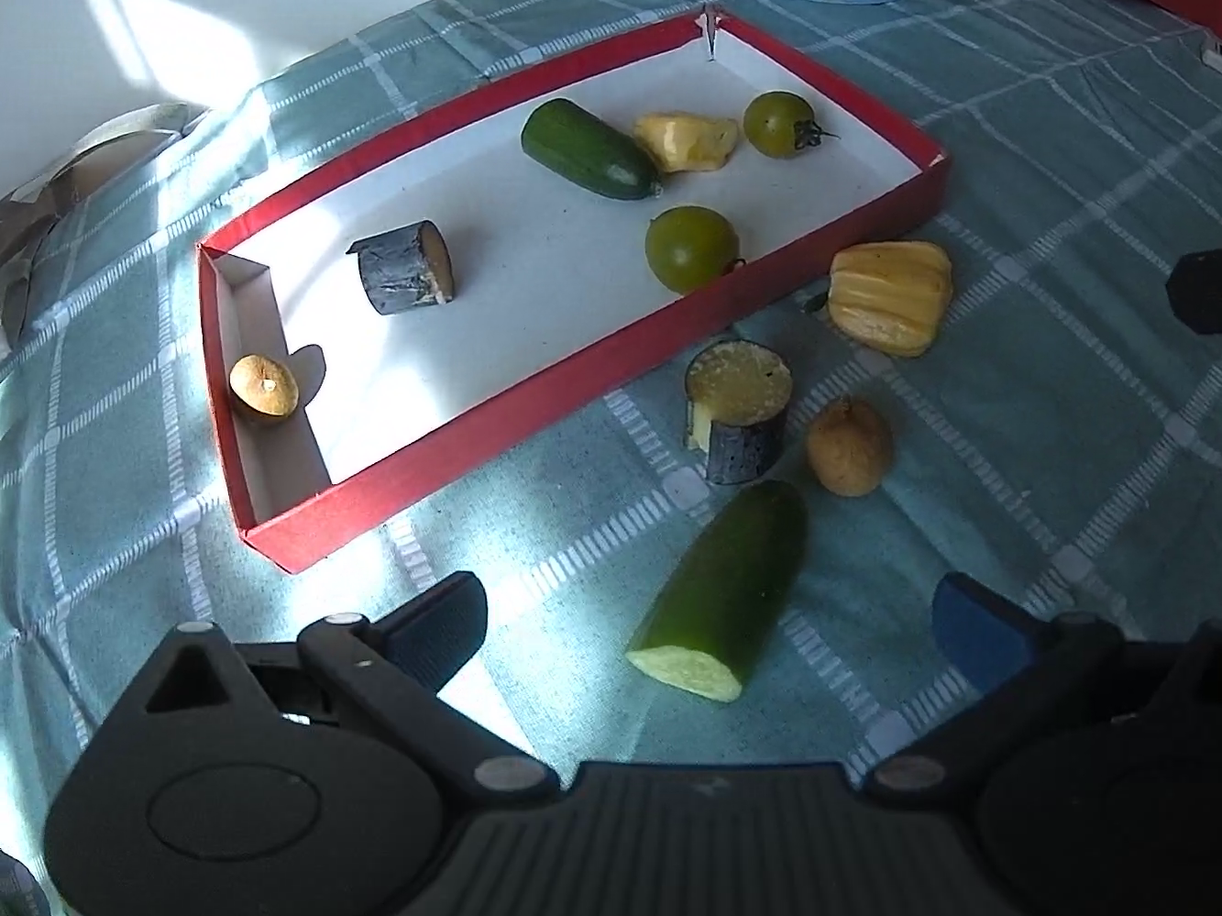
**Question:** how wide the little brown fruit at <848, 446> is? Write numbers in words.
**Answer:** three centimetres

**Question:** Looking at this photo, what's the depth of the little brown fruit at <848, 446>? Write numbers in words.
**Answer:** twenty-one centimetres

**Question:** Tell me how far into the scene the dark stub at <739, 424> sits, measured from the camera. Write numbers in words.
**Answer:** twenty centimetres

